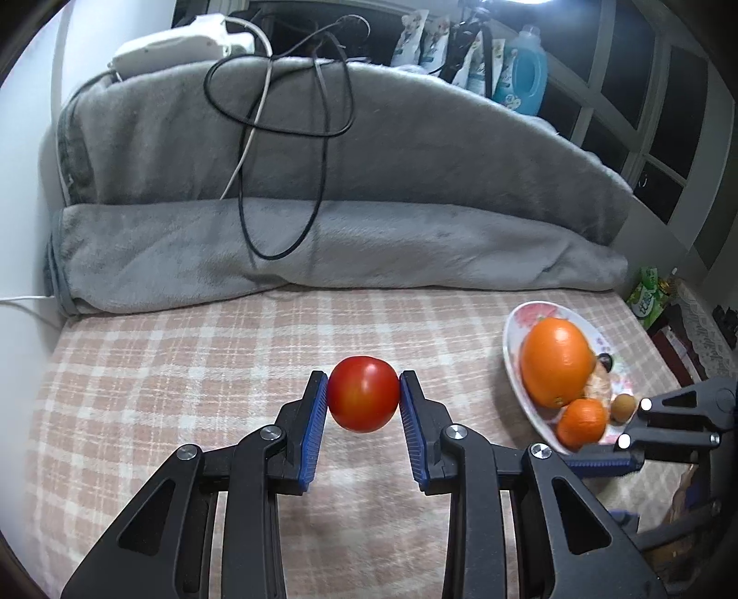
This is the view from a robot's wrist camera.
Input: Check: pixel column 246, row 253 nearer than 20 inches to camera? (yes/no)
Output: Yes
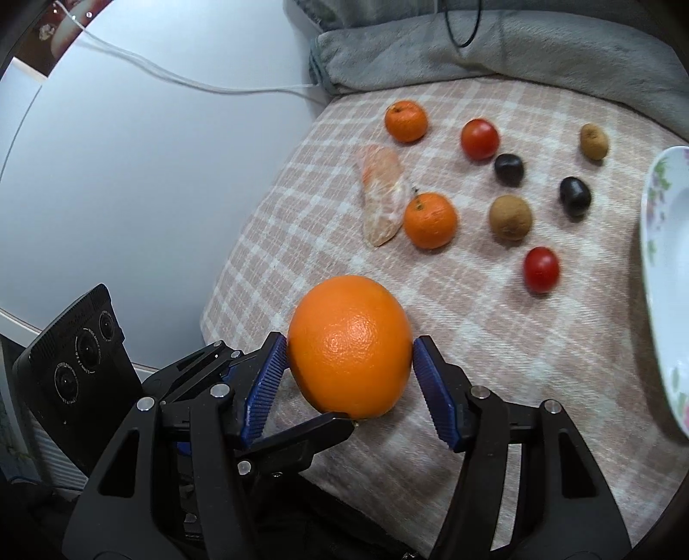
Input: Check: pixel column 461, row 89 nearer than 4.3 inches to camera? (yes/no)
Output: No
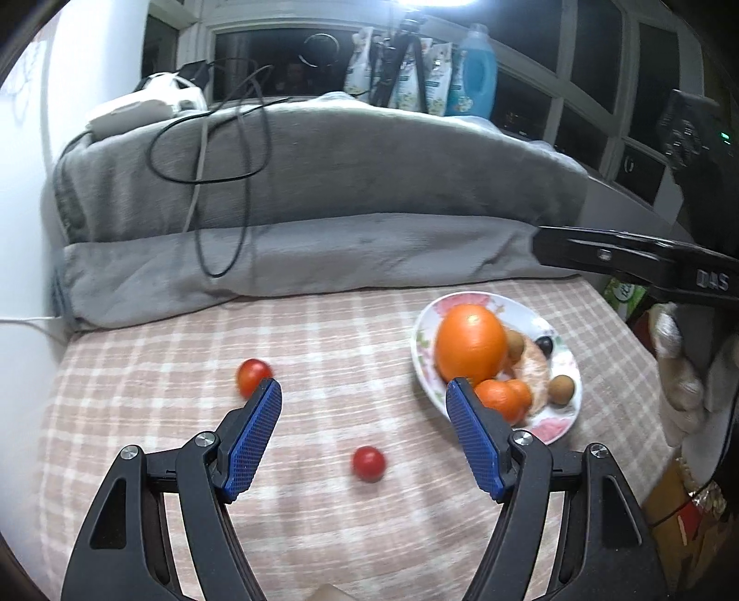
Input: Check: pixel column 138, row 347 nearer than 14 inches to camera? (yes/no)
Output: Yes
